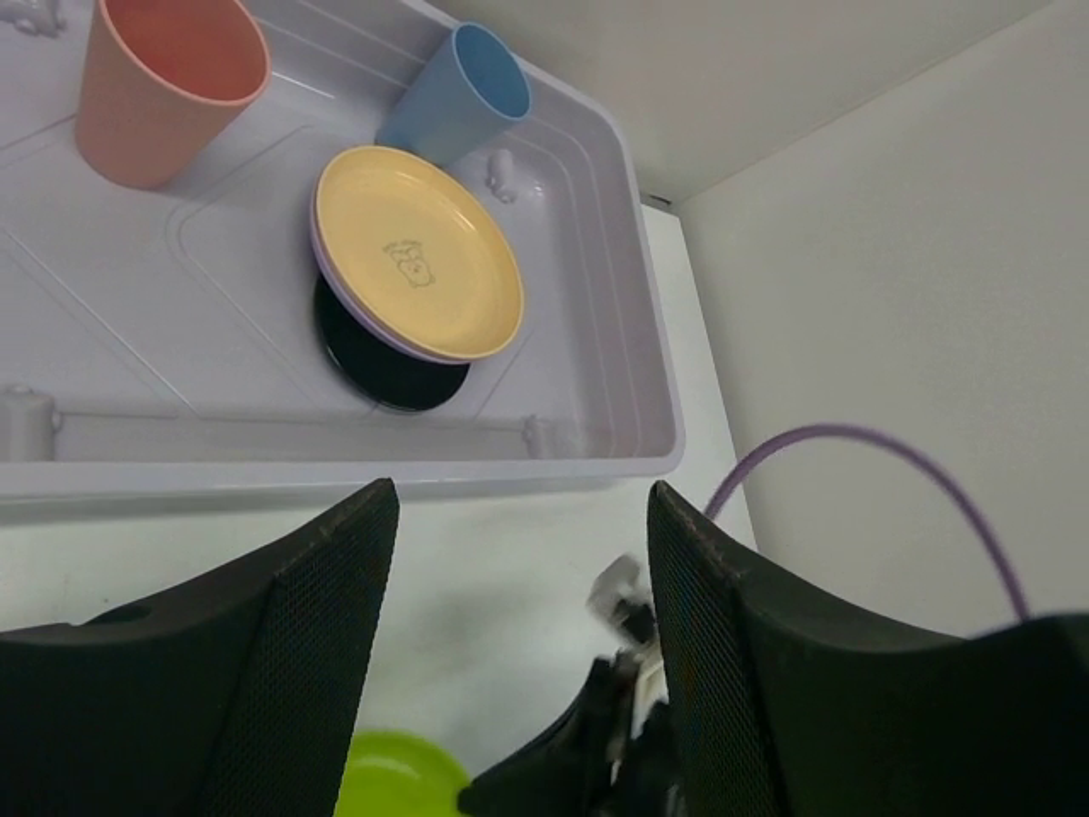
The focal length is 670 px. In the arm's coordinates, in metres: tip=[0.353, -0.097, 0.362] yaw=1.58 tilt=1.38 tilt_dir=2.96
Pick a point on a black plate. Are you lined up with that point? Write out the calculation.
Black plate: at (395, 378)
Where the gripper would land if it went straight down: (113, 619)
Offset right in the picture ≈ 0.148 m
Offset up in the picture ≈ 0.196 m
Picture right, in the arm's axes = (cos(yaw), sin(yaw)) = (cos(1.58), sin(1.58)) = (-0.009, 1.000)
Picture up, in the arm's axes = (-sin(yaw), cos(yaw)) = (-1.000, -0.009)
Move = offset right × picture right + offset up × picture up = 0.148 × (-0.009, 1.000) + 0.196 × (-1.000, -0.009) = (-0.197, 0.146) m
Target = tip + move = (0.353, -0.097) + (-0.197, 0.146) = (0.156, 0.049) m
Length of the move = √((-0.197)² + 0.146²) = 0.245 m
Lined up (within 0.02 m)? 0.245 ≥ 0.02, so no
